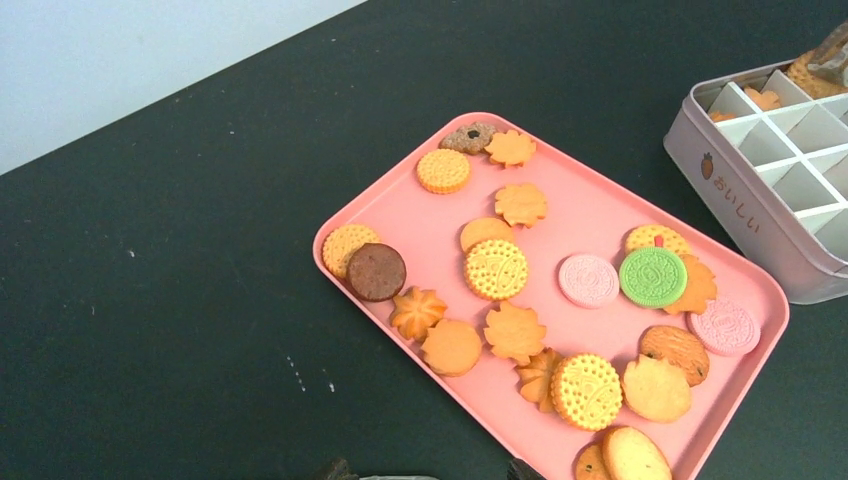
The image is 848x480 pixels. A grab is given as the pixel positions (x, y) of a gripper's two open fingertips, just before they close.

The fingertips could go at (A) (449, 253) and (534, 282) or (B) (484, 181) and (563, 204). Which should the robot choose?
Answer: A

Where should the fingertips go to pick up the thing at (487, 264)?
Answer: [[452, 227], [531, 248]]

